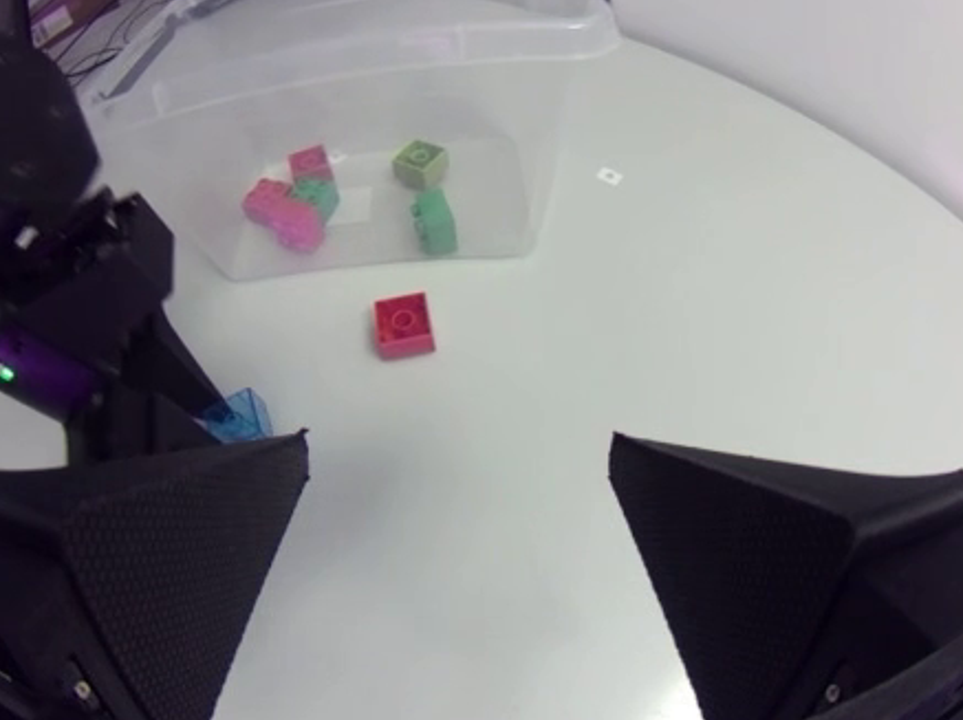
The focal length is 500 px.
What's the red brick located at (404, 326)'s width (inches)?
about 1.3 in
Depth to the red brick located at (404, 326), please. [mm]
about 291 mm
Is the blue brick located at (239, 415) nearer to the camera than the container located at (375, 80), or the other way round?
the container
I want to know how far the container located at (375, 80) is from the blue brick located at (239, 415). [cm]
about 18.6 cm
